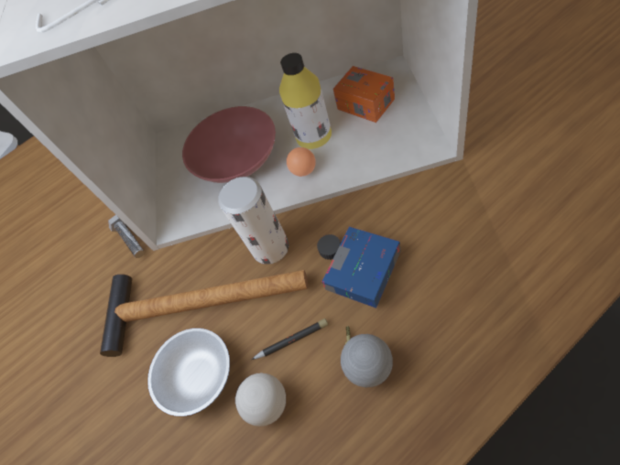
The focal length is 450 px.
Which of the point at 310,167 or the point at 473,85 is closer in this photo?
the point at 310,167

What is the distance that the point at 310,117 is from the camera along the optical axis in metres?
0.653

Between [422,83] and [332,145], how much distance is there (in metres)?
0.171

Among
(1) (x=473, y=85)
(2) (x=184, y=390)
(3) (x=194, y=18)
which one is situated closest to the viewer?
(2) (x=184, y=390)

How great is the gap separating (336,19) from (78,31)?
16.05 inches

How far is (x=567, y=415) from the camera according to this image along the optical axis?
41.39 inches

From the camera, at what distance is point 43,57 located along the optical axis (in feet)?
1.345

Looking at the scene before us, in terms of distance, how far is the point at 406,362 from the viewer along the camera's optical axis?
518mm

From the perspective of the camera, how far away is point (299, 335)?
0.553 meters

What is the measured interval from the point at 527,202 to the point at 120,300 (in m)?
0.557

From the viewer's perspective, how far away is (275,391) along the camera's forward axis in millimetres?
488

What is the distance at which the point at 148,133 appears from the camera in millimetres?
774

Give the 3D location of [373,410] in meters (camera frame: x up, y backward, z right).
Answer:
(-0.195, -0.499, 0.069)

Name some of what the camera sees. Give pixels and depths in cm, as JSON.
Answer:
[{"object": "bottle", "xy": [304, 102], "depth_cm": 62.9}, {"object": "ball", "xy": [260, 399], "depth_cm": 47.9}, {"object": "box", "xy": [362, 266], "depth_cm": 56.4}, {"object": "can", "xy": [254, 219], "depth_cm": 53.3}]

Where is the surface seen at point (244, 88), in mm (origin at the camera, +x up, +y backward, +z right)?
(244, -768, -110)

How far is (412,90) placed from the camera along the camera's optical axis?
0.726m

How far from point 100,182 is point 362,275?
344 mm

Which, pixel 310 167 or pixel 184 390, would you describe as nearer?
pixel 184 390
